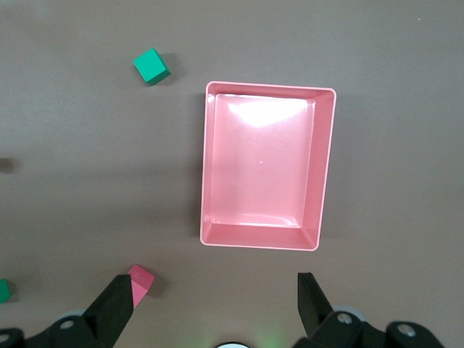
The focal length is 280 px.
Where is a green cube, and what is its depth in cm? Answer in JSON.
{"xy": [150, 65], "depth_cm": 55.7}
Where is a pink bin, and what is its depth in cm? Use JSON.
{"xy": [268, 132], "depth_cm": 62.4}
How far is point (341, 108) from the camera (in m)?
0.613
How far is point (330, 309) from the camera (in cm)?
11.4
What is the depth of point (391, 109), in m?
0.611
